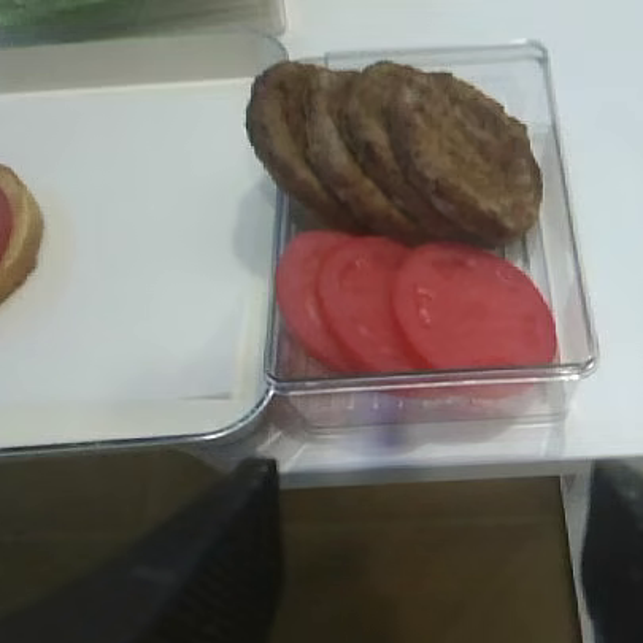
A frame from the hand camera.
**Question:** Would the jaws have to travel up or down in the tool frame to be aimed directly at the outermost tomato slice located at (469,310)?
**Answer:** down

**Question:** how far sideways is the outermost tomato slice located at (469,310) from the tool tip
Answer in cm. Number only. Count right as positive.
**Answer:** 1.6

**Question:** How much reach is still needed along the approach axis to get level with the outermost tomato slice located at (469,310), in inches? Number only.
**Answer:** 8.7

